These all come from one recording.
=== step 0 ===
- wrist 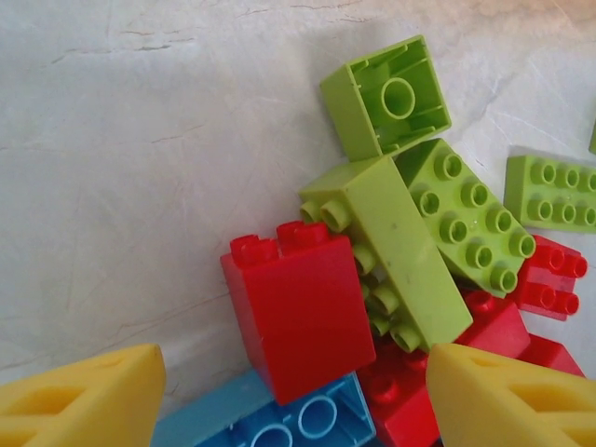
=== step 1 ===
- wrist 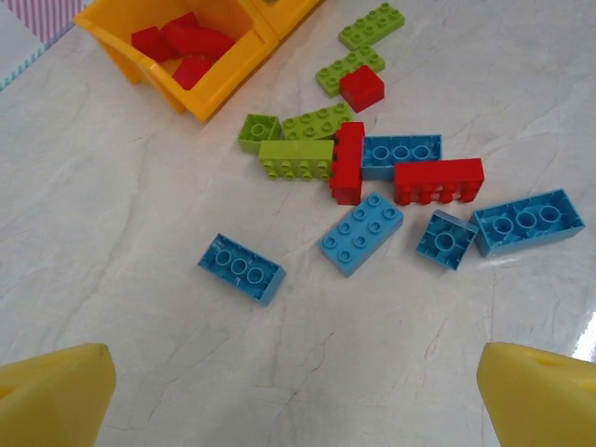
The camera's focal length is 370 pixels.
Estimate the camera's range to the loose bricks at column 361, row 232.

I'd say 280 millimeters.

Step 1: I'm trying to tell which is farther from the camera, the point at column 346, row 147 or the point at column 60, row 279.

I think the point at column 60, row 279.

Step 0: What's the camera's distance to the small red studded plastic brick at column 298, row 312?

98 millimeters from the camera.

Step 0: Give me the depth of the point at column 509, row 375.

71 millimeters from the camera.

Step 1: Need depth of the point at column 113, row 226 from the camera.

Roughly 358 millimeters.

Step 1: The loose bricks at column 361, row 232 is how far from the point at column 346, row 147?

Straight line: 73 millimeters.

